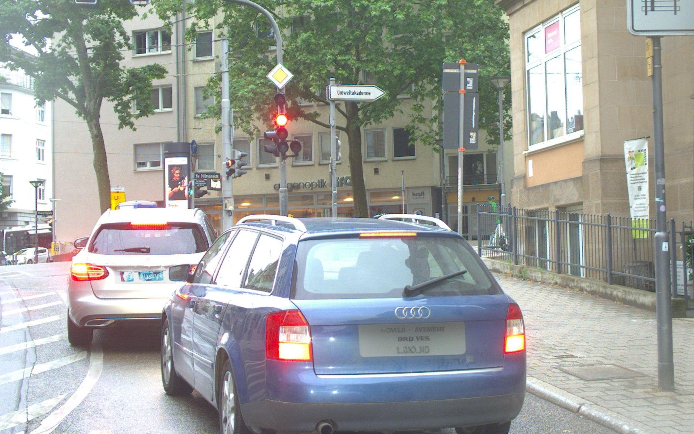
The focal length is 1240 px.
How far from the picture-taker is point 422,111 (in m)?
58.8

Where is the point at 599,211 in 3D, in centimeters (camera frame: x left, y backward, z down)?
(-400, -1950, -2)

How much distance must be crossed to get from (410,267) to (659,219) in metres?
12.0

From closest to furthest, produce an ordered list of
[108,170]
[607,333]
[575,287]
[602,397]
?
[602,397] → [607,333] → [575,287] → [108,170]

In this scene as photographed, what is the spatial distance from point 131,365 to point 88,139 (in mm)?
56549

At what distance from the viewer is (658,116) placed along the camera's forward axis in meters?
19.2

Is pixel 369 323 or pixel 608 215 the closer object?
pixel 369 323

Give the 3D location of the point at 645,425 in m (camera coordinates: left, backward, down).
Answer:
(-2.03, -8.37, 1.43)

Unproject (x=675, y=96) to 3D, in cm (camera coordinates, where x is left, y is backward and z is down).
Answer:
(-512, -1920, -180)

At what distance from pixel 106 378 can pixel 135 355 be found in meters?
1.74

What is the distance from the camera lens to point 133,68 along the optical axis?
5337 cm

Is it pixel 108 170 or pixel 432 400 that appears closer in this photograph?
pixel 432 400

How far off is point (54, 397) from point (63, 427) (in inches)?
49.1

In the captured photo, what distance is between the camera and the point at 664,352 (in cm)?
1169

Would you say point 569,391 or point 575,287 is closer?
point 569,391

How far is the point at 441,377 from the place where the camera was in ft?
21.9

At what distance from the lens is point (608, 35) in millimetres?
19208

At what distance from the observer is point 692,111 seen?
18.6 metres

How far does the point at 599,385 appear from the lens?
10088 mm

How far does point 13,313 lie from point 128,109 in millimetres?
49617

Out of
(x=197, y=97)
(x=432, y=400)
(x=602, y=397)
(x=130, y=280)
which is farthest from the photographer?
(x=197, y=97)

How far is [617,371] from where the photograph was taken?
10.6 meters

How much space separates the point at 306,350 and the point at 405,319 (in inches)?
22.0
